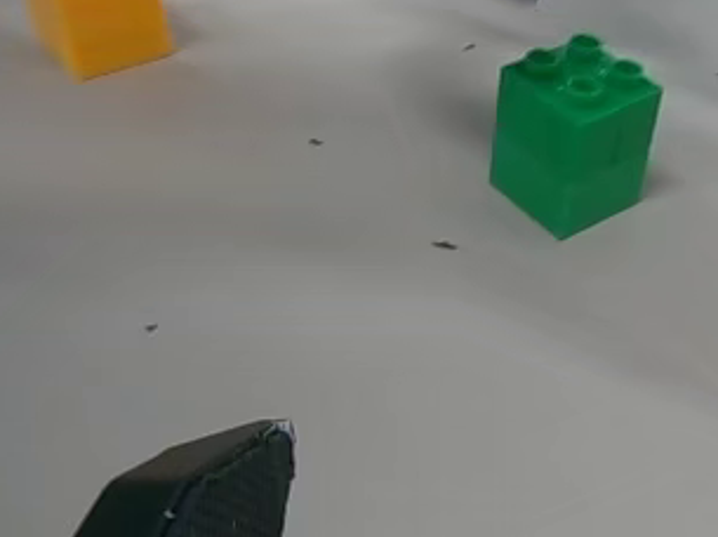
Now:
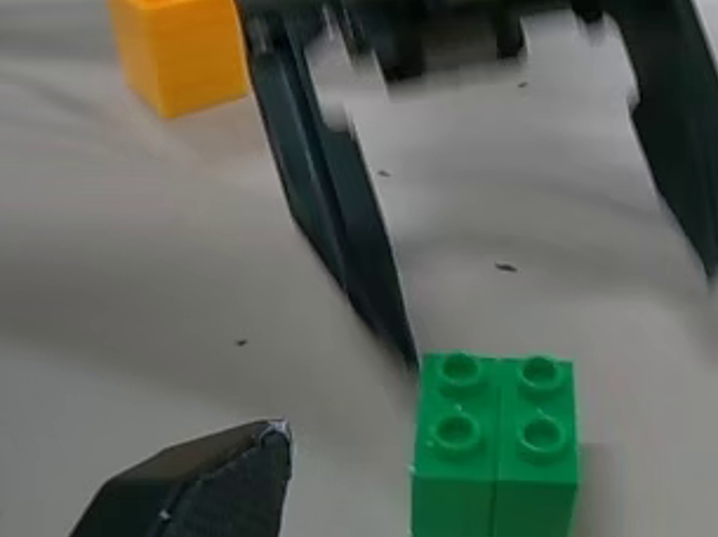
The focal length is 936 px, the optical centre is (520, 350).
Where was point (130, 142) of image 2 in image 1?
[37, 105]
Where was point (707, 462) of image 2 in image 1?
[655, 460]
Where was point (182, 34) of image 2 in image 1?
out of view
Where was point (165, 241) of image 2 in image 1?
[70, 215]
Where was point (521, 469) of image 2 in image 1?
moved
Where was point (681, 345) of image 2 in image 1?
[631, 330]
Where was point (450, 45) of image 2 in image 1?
moved
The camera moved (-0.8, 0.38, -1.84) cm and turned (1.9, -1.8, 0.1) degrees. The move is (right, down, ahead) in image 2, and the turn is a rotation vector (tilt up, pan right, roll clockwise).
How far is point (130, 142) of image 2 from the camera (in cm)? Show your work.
In image 1: (37, 105)
Lens distortion: small
With the camera's turn undone = (37, 105) rotated by (-1.9, 1.8, -0.1) degrees = (77, 142)
Disparity in x = 77 - 130 = -53 px
Pixels from centre = 77 - 520 = -443 px
Depth = (focal length * move right - pixels from centre * move ahead) / disparity = (936 * (-0.8) - (-443) * (-1.84)) / (-53) = (-748.8 - 815.12) / (-53) = -1563.92 / (-53) = 29.5 cm
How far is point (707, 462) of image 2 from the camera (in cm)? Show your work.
In image 1: (655, 460)
Lens distortion: small
With the camera's turn undone = (655, 460) rotated by (-1.9, 1.8, -0.1) degrees = (686, 492)
Disparity in y = 492 - 462 = 30 px
Pixels from centre = 492 - 350 = 142 px
Depth = (focal length * move down - pixels from centre * move ahead) / disparity = (936 * 0.38 - 142 * (-1.84)) / 30 = (355.68 - (-261.28)) / 30 = 616.96 / 30 = 20.6 cm
